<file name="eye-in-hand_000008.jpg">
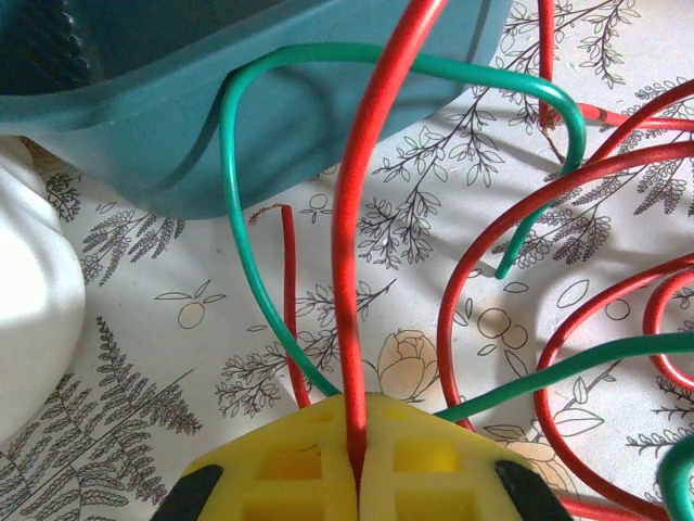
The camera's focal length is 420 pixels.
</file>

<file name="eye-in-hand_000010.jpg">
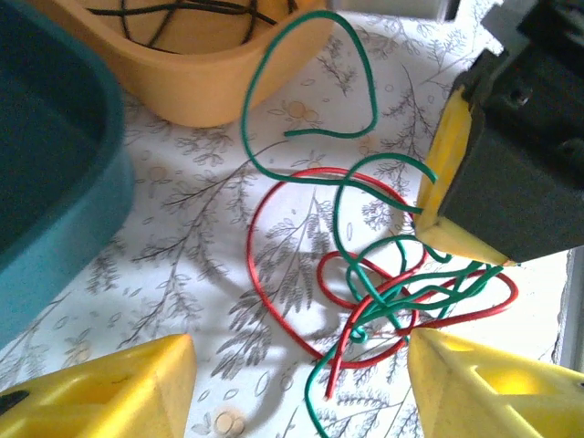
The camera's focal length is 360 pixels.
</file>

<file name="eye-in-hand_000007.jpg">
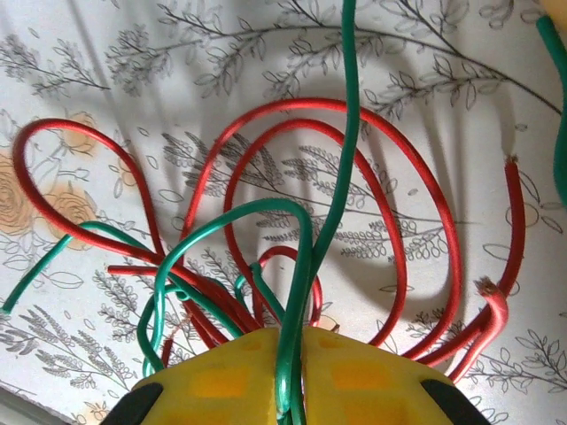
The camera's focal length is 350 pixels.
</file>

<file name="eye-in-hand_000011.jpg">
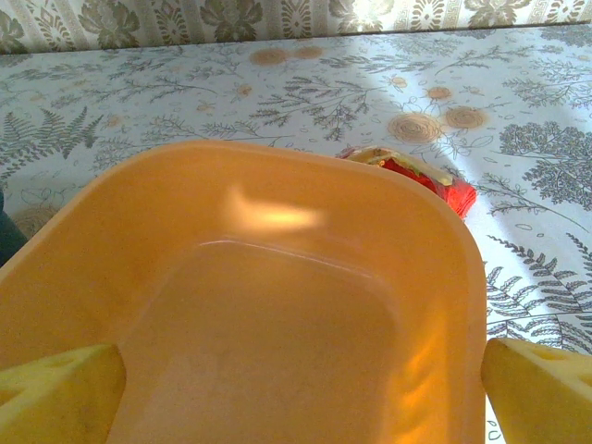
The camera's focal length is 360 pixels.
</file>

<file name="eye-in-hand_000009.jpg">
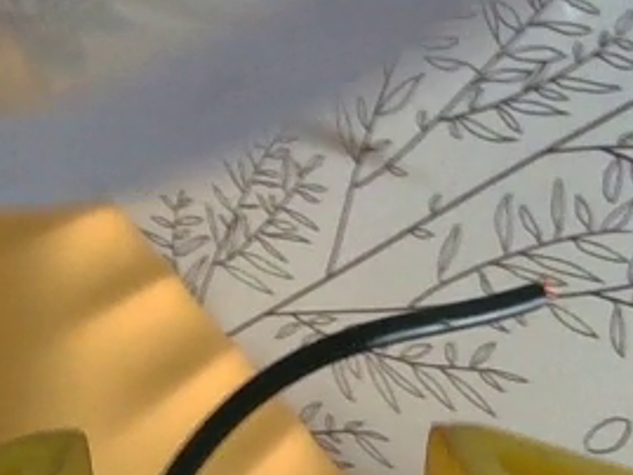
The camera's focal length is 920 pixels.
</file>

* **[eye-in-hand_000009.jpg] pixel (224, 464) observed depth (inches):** 5
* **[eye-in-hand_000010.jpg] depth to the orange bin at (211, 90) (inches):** 7
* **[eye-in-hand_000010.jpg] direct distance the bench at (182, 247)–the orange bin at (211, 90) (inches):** 3
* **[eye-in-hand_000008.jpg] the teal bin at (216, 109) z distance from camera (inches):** 3
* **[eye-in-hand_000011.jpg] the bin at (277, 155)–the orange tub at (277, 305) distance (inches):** 3
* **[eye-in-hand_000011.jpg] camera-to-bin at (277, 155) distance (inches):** 6
